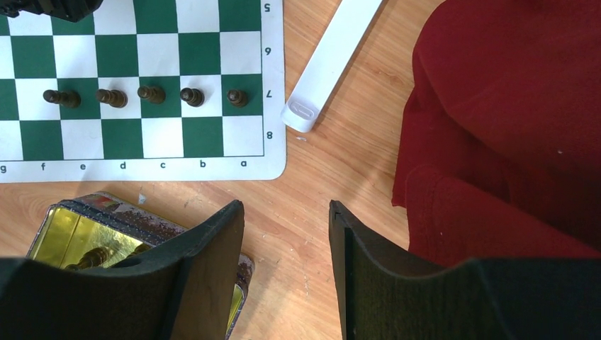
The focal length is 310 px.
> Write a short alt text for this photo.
Robot gripper above a partly set-up chessboard
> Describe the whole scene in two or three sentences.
A green and white chessboard with a row of dark brown pieces lies on a wooden surface, with a worn metal tin holding more pieces below it. A long white object lies beside the board, and dark red fabric covers the right side. Two black gripper fingers reach in from the bottom edge.
> What's the 3D distance pixel 183,23 to the red garment at 510,120?
25.9 cm
> What is the depth value of the red garment at 510,120?
14.3 cm
> What's the z-distance of pixel 387,82 from the camera?
27.5 cm
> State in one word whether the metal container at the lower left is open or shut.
Open
